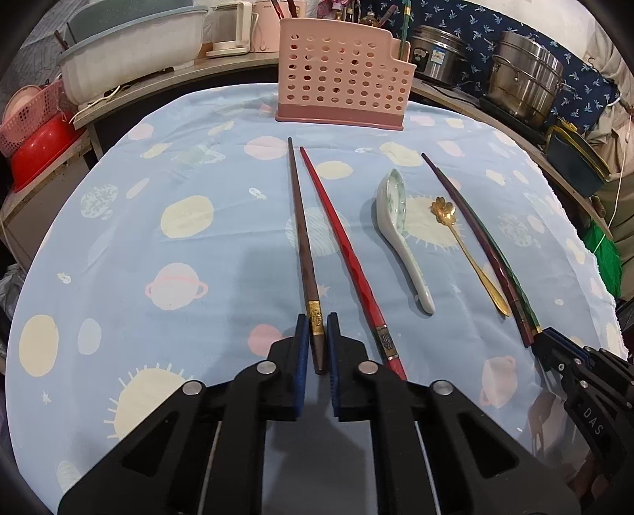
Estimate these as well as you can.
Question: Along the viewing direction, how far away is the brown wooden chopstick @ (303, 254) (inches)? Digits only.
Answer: 6.2

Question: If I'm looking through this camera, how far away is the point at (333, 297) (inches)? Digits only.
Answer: 5.6

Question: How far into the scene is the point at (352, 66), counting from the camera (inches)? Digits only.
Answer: 9.3

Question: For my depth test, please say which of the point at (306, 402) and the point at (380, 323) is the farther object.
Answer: point at (380, 323)

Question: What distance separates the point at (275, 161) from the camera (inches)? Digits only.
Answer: 8.8

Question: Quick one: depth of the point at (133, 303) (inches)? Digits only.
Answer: 4.8

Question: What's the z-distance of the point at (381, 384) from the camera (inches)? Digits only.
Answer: 2.7

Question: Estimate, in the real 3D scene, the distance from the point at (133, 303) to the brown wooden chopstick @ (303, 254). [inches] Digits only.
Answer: 4.7

